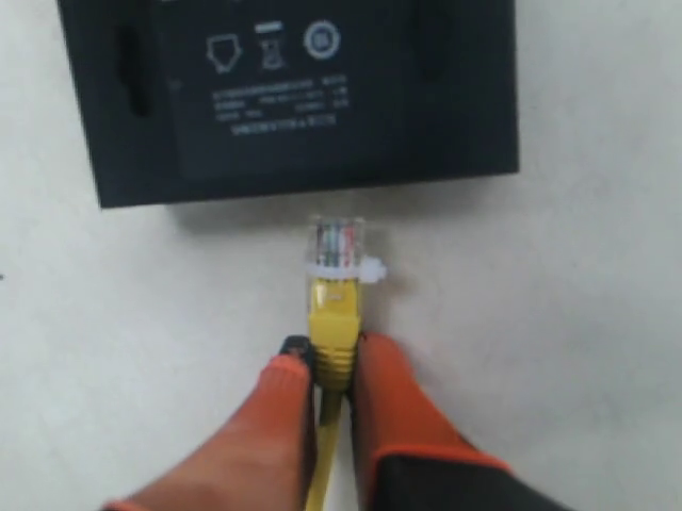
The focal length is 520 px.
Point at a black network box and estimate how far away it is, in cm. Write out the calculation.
Position in the image: (288, 92)
Edge pixels: (79, 104), (516, 93)
Size in pixels = sqrt((516 - 79)**2 + (104 - 93)**2) = 437 px
Physical size ~ 8.1 cm
Depth = focal length * physical size / size in pixels = 520 * 8.1 / 437 = 9.6 cm
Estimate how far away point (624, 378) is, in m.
0.120
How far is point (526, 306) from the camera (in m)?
0.120
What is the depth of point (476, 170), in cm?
9.4
